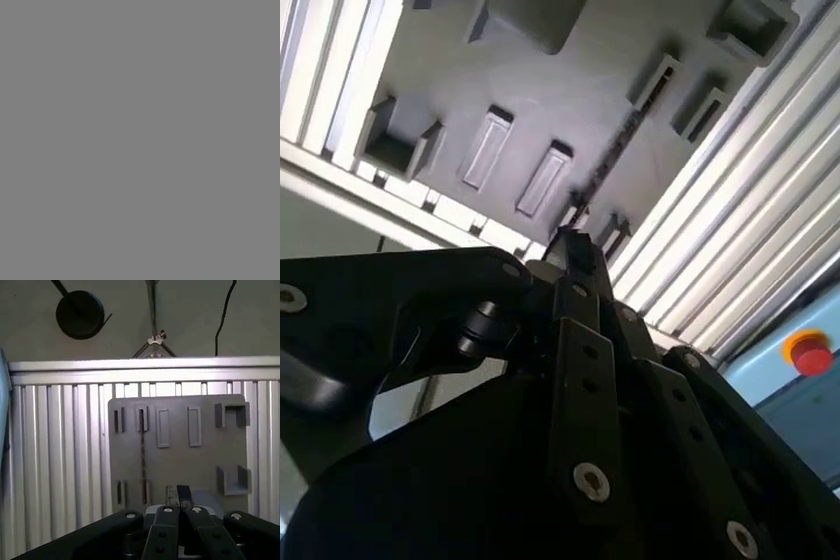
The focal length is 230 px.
Input: Who is nearer to the camera, the spot at pixel (148, 399) or the spot at pixel (199, 356)? Use a full sentence.
Output: In this photo, of the spot at pixel (148, 399) and the spot at pixel (199, 356), the one closer to the camera is the spot at pixel (148, 399).
Input: Camera distance of the spot at pixel (257, 443)? Use a full sentence.
Output: The range from the camera to the spot at pixel (257, 443) is 0.344 m.
Input: Say which is nearer to the lens: the spot at pixel (250, 316) or the grey fixture plate at pixel (205, 460). Use a full sentence.
Output: When the spot at pixel (250, 316) and the grey fixture plate at pixel (205, 460) are compared by distance to the camera, the closer is the grey fixture plate at pixel (205, 460).
Input: For this image, determine the depth of the spot at pixel (196, 484). Use a full sentence.
Output: The camera sees the spot at pixel (196, 484) at a depth of 0.341 m.
Input: What's the straight distance from the grey fixture plate at pixel (205, 460) over to the spot at pixel (148, 436)? Use a full sentence.
Output: The Euclidean distance from the grey fixture plate at pixel (205, 460) to the spot at pixel (148, 436) measures 0.094 m.
Input: Report the depth value at the spot at pixel (148, 436). Use a full sentence.
Output: The camera is separated from the spot at pixel (148, 436) by 0.345 m.
Input: Estimate how far from the lens the spot at pixel (61, 450) is. Use a full sentence.
Output: The spot at pixel (61, 450) lies at roughly 0.362 m from the camera.
